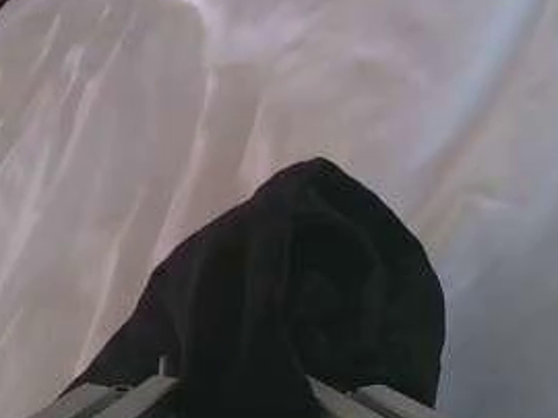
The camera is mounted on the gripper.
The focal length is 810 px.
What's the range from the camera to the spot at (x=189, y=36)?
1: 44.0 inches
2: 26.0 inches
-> 2
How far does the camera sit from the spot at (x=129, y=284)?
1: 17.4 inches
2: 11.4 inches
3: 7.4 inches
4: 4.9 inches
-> 1
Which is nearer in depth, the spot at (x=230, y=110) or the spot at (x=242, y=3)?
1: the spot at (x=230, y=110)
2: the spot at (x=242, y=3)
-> 1
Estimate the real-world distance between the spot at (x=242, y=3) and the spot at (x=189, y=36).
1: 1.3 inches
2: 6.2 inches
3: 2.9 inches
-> 3
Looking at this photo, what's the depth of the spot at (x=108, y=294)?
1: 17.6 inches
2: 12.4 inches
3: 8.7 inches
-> 1
